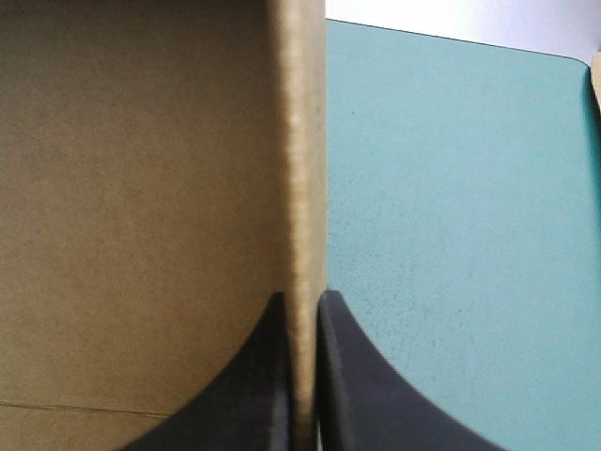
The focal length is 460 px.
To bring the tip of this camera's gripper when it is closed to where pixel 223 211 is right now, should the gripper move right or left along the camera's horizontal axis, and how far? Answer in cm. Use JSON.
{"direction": "left", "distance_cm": 2.8}

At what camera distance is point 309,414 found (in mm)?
93

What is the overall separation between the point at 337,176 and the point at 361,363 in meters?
0.432

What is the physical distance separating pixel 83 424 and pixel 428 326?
341 mm

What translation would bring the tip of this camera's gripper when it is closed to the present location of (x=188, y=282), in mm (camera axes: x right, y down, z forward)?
(-43, -3, 50)

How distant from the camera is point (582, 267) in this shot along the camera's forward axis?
0.491 meters

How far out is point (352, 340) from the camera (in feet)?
0.303

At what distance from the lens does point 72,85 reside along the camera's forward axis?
6.25 inches

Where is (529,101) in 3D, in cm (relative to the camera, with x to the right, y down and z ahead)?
(28.1, -12.6, 57.3)

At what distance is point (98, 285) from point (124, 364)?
34 mm

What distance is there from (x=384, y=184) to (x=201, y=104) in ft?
1.235

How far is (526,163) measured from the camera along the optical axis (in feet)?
1.762

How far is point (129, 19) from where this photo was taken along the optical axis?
0.500ft

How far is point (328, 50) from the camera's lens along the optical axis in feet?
1.908

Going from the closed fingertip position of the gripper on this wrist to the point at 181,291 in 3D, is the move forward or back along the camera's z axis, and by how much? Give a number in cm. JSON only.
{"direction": "forward", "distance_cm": 5.1}

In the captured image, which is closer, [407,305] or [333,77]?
[407,305]

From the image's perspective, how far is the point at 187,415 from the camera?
6.8 cm

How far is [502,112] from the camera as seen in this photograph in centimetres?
56.3

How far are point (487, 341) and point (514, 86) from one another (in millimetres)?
317

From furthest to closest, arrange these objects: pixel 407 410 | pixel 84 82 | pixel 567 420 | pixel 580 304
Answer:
pixel 580 304 → pixel 567 420 → pixel 84 82 → pixel 407 410

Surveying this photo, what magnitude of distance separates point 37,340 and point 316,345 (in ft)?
0.456

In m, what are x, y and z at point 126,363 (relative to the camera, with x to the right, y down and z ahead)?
(-0.068, 0.062, 0.183)

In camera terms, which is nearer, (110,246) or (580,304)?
(110,246)

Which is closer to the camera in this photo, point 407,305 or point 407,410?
point 407,410

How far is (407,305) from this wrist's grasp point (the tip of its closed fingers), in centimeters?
36.0

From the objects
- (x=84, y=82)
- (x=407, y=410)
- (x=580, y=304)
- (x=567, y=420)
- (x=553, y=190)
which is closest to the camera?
(x=407, y=410)

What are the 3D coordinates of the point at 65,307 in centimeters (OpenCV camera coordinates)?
(-9.0, 4.0, 17.9)
